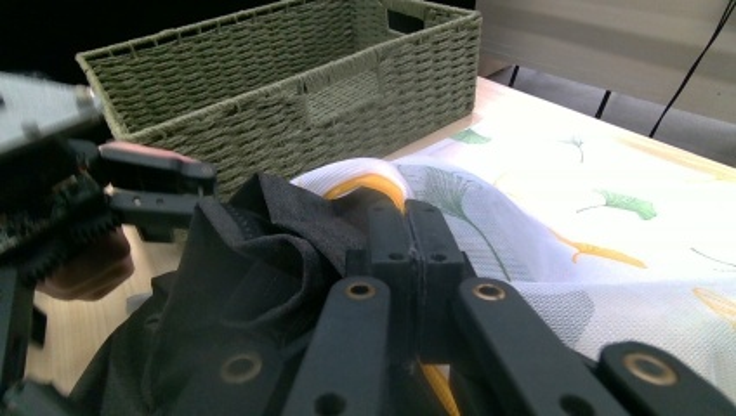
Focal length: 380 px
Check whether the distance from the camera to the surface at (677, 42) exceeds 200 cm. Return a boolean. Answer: false
